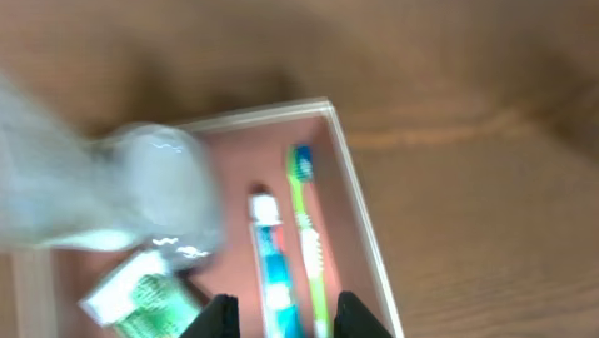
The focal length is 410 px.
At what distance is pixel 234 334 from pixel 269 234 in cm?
22.3

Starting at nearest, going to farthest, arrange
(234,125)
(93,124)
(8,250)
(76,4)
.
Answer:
(234,125), (8,250), (93,124), (76,4)

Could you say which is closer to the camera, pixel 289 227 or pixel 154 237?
pixel 154 237

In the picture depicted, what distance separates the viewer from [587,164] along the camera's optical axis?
0.404 metres

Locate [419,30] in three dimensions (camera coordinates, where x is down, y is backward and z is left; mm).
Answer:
(-138, -411, -119)

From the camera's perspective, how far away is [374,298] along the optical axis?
259 millimetres

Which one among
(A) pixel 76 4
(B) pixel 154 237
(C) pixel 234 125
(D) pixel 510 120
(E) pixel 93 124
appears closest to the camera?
(B) pixel 154 237

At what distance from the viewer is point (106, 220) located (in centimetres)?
18.5

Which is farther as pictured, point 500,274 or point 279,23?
point 279,23

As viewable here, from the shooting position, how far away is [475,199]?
1.220 feet

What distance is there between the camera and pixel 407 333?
0.329 meters

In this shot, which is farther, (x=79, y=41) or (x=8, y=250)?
(x=79, y=41)

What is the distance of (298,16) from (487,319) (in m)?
0.316

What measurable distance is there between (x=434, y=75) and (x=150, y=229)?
1.013 feet

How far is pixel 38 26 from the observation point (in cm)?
34.0

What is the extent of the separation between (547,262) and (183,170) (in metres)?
0.342

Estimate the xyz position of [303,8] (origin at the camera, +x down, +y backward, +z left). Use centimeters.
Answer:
(-15.6, -39.4, -0.3)

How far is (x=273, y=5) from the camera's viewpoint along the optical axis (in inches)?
15.30

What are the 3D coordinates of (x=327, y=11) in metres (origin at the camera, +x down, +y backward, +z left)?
(-0.153, -0.398, -0.026)

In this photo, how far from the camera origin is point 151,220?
0.196 meters

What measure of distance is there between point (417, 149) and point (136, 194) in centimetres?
27.2

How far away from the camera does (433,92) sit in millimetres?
394

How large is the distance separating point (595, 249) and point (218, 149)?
350mm
